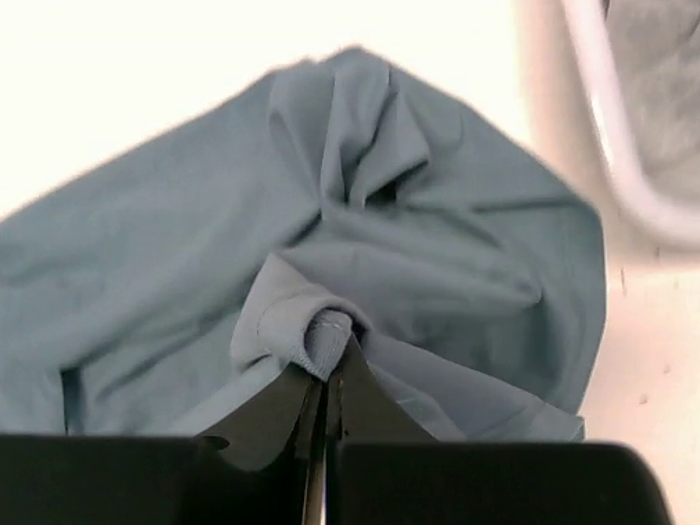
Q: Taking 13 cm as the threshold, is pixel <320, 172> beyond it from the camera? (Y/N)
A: Y
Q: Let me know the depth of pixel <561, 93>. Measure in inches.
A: Maybe 12.3 in.
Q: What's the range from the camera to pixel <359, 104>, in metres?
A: About 0.286 m.
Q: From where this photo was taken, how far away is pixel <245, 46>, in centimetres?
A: About 34.0 cm.
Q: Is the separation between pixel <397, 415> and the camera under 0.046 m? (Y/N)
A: N
